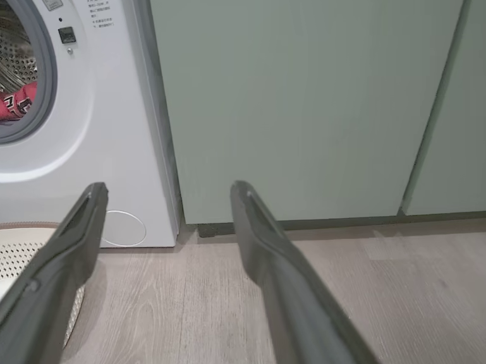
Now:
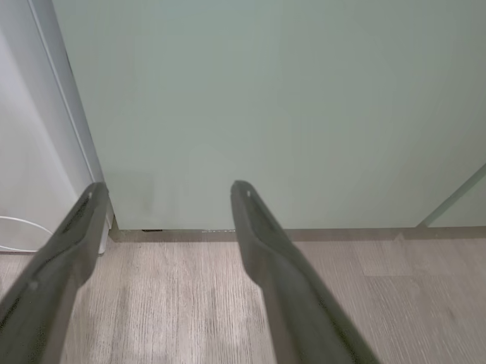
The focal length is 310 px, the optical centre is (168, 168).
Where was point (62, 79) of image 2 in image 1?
[163, 121]
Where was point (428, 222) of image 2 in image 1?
[405, 210]
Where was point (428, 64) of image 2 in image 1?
[341, 98]
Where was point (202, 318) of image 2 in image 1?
[246, 287]
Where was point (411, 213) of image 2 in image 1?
[386, 201]
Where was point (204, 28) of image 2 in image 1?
[227, 92]
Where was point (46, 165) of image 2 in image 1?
[149, 170]
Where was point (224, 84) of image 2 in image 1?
[240, 118]
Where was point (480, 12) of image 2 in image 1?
[355, 71]
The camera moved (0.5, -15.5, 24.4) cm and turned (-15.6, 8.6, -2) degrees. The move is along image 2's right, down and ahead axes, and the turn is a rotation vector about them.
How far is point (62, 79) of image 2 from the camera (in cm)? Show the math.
Same point in image 1: (163, 121)
Lens distortion: small
With the camera's turn undone = (163, 121) rotated by (15.6, -8.6, 2) degrees = (117, 26)
Disparity in x = 117 - 62 = 55 px
Pixels from centre = 117 - 168 = -51 px
Depth = (focal length × move right - pixels from centre × move ahead) / disparity = (310 × 0.5 - (-51) × 24.4) / 55 = (155 - (-1244.4)) / 55 = 1399.4 / 55 = 25.4 cm
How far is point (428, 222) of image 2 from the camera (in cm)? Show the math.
Same point in image 1: (405, 210)
Lens distortion: too large to triangulate
Estimated depth ≈ 43.0 cm
